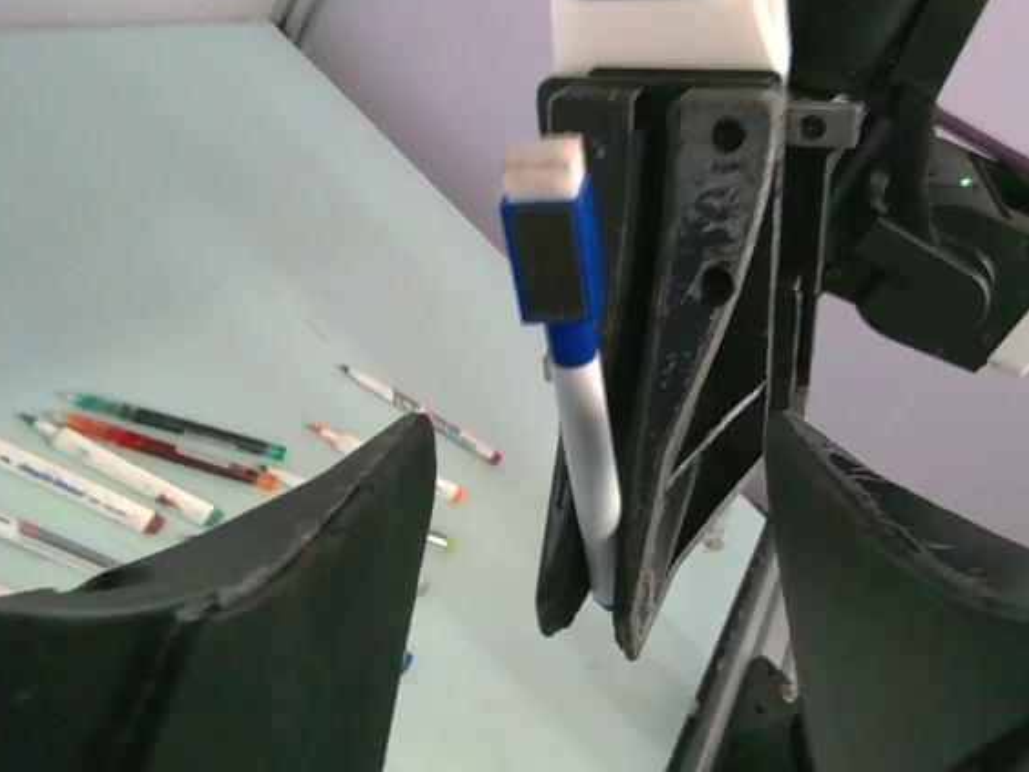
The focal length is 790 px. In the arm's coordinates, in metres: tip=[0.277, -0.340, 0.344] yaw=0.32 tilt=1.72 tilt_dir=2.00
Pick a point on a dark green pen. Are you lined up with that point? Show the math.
Dark green pen: pixel (137, 415)
Going straight down, the gripper lands at: (586, 442)
Offset right in the picture ≈ -0.095 m
Offset up in the picture ≈ 0.209 m
Picture right, in the arm's axes = (cos(yaw), sin(yaw)) = (cos(0.32), sin(0.32)) = (0.949, 0.315)
Picture up, in the arm's axes = (-sin(yaw), cos(yaw)) = (-0.315, 0.949)
Move = offset right × picture right + offset up × picture up = -0.095 × (0.949, 0.315) + 0.209 × (-0.315, 0.949) = (-0.156, 0.168) m
New position = tip + move = (0.277, -0.340) + (-0.156, 0.168) = (0.121, -0.172) m
Distance to move = √((-0.156)² + 0.168²) = 0.229 m
Lined up (within 0.02 m)? 0.229 ≥ 0.02, so no
